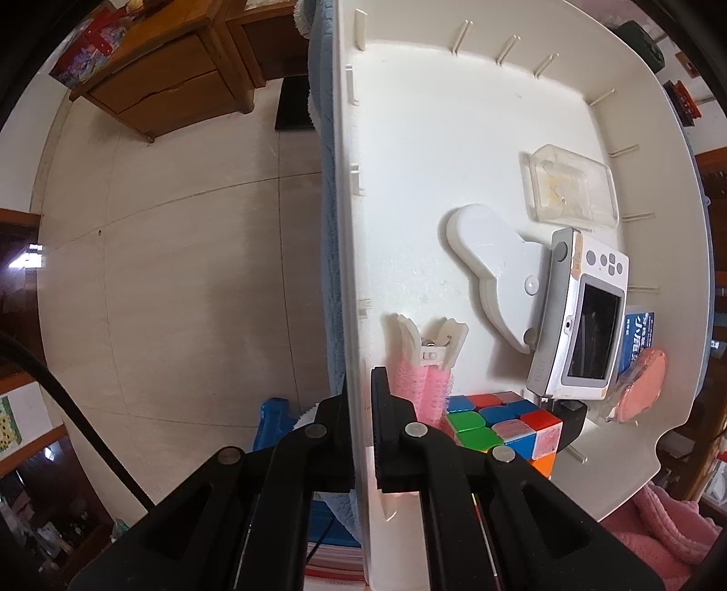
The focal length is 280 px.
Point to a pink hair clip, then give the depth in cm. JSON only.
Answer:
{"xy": [427, 363], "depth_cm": 14.9}

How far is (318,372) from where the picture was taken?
0.95 metres

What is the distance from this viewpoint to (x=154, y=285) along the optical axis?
861 mm

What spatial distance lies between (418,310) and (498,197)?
9.3 cm

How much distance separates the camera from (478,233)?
0.500 ft

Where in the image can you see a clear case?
(572, 186)

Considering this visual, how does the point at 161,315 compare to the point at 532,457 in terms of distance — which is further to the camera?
the point at 161,315

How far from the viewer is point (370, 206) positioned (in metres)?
0.15

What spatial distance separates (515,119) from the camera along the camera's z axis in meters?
0.15

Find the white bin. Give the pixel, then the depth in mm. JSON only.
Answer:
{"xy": [454, 113], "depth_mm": 145}

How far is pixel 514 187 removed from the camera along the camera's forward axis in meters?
0.16

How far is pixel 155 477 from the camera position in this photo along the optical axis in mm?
917

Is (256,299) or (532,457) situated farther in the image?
(256,299)

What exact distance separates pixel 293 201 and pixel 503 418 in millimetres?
924

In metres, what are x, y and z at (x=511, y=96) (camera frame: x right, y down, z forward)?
(0.110, -0.156, 0.145)

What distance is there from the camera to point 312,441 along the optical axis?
0.07m

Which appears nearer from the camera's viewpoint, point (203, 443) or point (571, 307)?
point (571, 307)

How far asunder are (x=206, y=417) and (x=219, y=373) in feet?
0.72

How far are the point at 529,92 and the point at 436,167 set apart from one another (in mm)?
124

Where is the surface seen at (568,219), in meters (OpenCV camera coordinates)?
(0.149, -0.062, 0.158)
